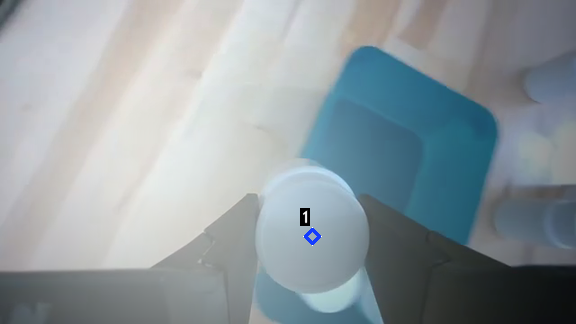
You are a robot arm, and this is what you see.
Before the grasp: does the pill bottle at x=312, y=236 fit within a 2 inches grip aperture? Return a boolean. True
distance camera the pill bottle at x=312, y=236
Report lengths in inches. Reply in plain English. 3.3 inches from the camera.
